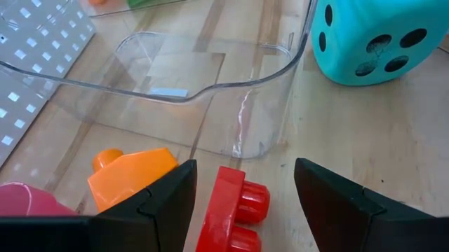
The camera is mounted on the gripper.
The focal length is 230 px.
Q: I need to line up with the teal die. How far sideways in centimeters? Return JSON. Use signs: + is left.
A: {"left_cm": -10.1}
Q: Is it an upward or downward move in the gripper's image to point at the teal die? Return JSON.
A: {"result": "up"}
Q: Looking down the gripper's axis, how far ahead of the tips is the teal die in centimeters? Return JSON.
A: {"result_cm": 8.5}
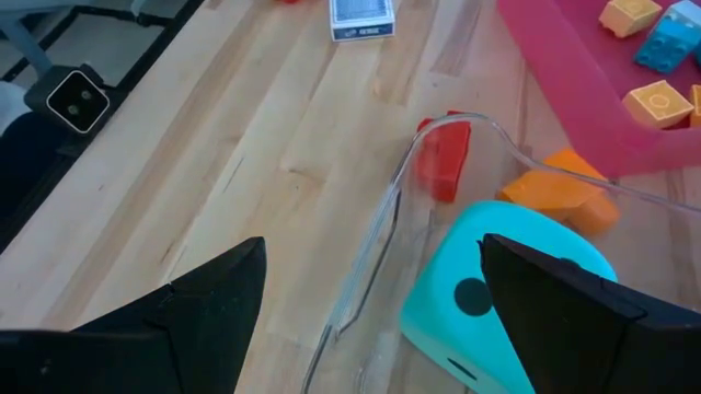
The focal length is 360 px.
Q: I need to line up with the teal die at (x=451, y=326). How far sideways in centimeters? Return JSON. Count left as positive.
A: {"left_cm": -3.4}
Q: Is it an upward or downward move in the gripper's image to point at the teal die at (x=451, y=326)? Return JSON.
A: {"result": "down"}
Q: Looking down the gripper's axis, how far ahead of the tips is the teal die at (x=451, y=326) in centimeters? Return JSON.
A: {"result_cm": 3.0}
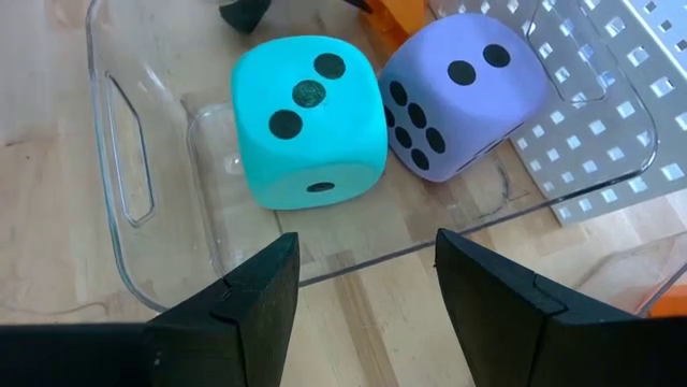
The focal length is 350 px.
Q: I need to line up with the purple die at (x=464, y=84). How far sideways in centimeters? Return JSON. Use signs: + is left.
A: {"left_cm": -5.8}
Q: Is it an upward or downward move in the gripper's image to point at the teal die at (x=308, y=108)? Return JSON.
A: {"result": "up"}
Q: Looking down the gripper's axis, how far ahead of the tips is the purple die at (x=464, y=84) in centimeters? Return JSON.
A: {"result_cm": 11.2}
